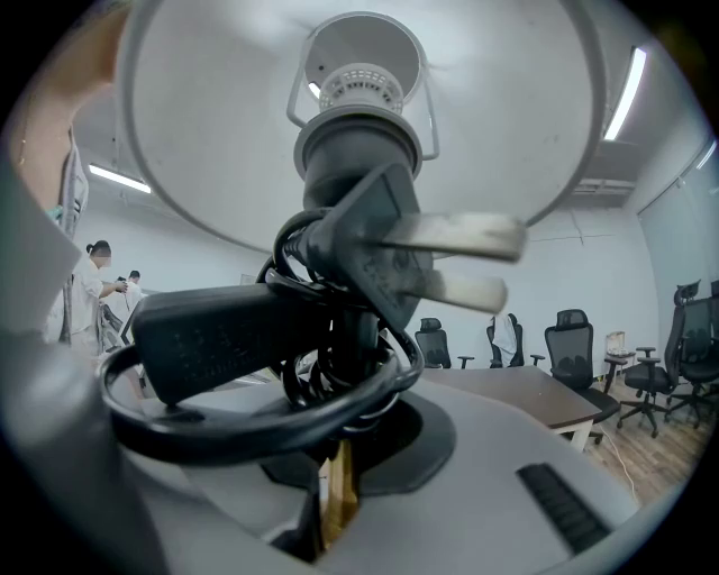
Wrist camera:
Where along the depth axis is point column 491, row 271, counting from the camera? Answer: Roughly 205.9 centimetres.
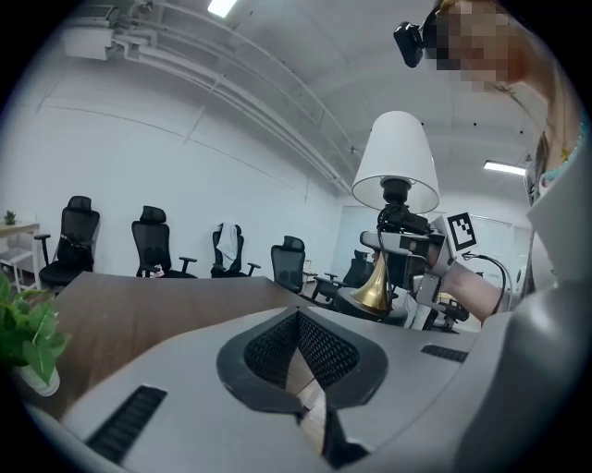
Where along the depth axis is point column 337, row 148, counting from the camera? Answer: Roughly 272.7 centimetres.
